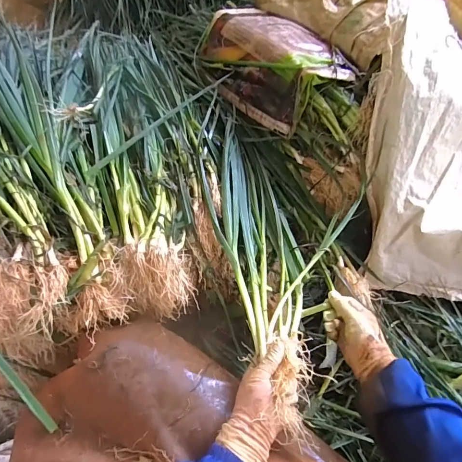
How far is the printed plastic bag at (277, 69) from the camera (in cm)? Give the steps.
Edges: (200, 50), (356, 76)
Real size ≈ 34.7 cm
Size in the image = √((356 - 200)² + (76 - 50)²) = 158 px
Focal length ≈ 350 px
Depth = focal length · real size / size in the image = 350 · 34.7 / 158 = 76.9 cm
